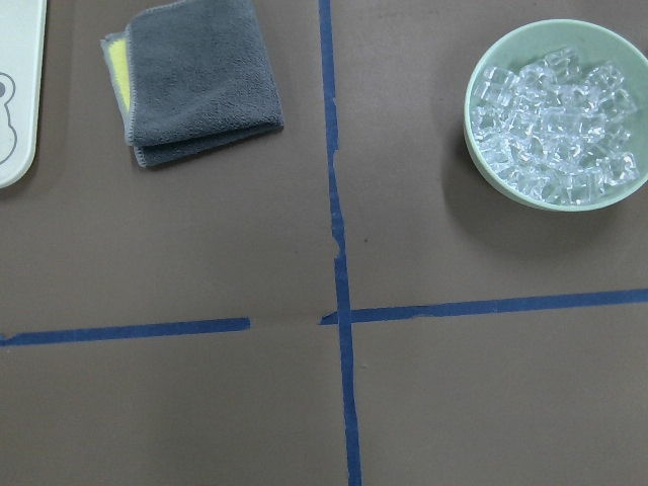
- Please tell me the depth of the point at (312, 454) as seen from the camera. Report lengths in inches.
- 13.5 in
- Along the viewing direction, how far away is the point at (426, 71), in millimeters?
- 382 mm
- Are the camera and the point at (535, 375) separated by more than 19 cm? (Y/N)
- Y
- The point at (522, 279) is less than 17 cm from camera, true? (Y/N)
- N
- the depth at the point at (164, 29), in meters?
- 0.386 m
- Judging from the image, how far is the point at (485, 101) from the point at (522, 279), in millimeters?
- 135 mm
